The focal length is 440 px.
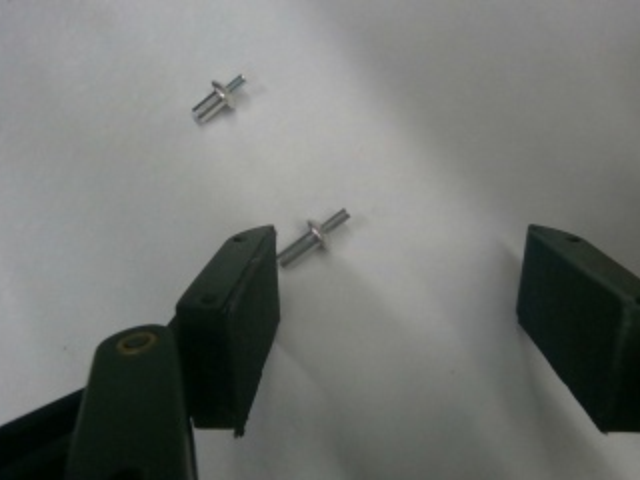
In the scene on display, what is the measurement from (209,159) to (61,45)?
2.53 inches

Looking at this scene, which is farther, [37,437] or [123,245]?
[123,245]

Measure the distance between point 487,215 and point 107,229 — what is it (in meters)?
0.100

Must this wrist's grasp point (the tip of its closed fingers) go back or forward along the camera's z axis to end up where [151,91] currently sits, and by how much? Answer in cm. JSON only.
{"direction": "forward", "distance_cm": 2.1}

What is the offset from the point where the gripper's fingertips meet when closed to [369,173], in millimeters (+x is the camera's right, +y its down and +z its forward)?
(-6, -24, 5)

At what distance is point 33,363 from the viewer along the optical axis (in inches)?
4.40

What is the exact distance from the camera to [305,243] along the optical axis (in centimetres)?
11.0

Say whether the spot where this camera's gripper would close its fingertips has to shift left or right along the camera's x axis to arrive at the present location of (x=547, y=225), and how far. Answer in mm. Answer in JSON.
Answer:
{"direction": "right", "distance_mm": 39}

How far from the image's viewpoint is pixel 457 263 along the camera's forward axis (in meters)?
0.107

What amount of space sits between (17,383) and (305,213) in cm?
8.0

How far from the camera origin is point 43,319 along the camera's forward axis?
0.376 feet

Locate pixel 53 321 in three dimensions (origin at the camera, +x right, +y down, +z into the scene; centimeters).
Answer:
(-6.6, 2.0, 11.4)

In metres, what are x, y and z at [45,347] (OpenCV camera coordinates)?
(-0.067, 0.026, 0.112)

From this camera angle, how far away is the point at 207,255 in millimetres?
115

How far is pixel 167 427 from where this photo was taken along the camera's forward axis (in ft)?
0.172

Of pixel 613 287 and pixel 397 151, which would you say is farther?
pixel 397 151

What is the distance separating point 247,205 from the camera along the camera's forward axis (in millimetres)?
118

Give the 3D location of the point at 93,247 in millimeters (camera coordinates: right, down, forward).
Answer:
(-59, 2, 119)

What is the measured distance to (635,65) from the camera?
11.8 cm

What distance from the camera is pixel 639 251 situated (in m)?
0.102

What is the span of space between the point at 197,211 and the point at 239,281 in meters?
0.051

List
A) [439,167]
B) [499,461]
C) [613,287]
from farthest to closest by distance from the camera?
1. [439,167]
2. [499,461]
3. [613,287]

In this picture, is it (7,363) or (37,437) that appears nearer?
(37,437)

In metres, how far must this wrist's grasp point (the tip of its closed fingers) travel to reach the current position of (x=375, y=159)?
0.029

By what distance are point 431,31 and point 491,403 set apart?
0.347ft

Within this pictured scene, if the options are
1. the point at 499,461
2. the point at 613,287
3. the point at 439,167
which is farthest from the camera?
the point at 439,167

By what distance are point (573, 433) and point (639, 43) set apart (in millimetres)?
112
